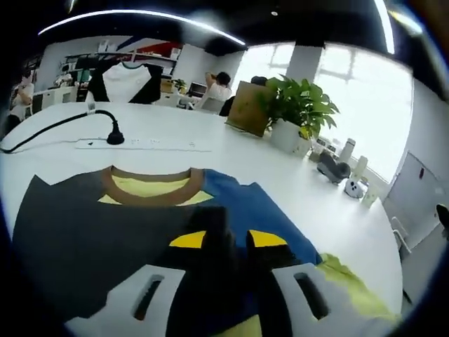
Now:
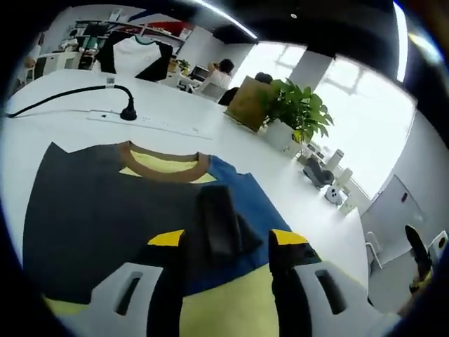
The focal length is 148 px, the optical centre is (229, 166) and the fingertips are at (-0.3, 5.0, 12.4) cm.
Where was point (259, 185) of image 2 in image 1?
[268, 194]
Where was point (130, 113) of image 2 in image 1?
[116, 137]
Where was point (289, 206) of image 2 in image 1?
[306, 210]
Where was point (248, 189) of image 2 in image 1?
[253, 201]
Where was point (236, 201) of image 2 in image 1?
[237, 218]
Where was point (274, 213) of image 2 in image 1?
[285, 221]
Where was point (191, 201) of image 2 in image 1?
[180, 226]
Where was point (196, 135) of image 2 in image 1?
[192, 150]
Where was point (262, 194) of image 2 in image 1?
[271, 204]
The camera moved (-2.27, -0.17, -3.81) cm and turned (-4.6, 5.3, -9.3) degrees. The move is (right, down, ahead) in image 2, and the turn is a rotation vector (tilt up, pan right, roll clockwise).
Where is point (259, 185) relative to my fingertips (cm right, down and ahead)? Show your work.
Match in image 1: (268, 194)
Lens distortion: small
Without the rotation = (268, 194) rotated by (4.6, -5.3, 9.3) degrees = (249, 186)
Disparity in x = 249 - 259 = -10 px
Pixels from centre = 249 - 229 = 20 px
Depth = (focal length · move right - pixels from centre · move ahead) / disparity = (148 · (-2.27) - 20 · (-3.81)) / (-10) = (-335.96 - (-76.2)) / (-10) = -259.76 / (-10) = 26.0 cm
Right of the camera ≈ 5.5 cm
Down from the camera ≈ 3.4 cm
From the fingertips = (right, down, depth) - fingertips = (5.5, 3.4, 26.0) - (-0.3, 5.0, 12.4) = (5.8, -1.6, 13.6) cm
Between the fingers? no
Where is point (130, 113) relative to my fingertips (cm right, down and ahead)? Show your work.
Match in image 1: (116, 137)
Lens distortion: too large to triangulate
Estimated depth ≈ 22.2 cm
Right of the camera ≈ -19.0 cm
Down from the camera ≈ -10.1 cm
From the fingertips = (right, down, depth) - fingertips = (-19.0, -10.1, 22.2) - (-0.3, 5.0, 12.4) = (-18.7, -15.1, 9.8) cm
Between the fingers? no
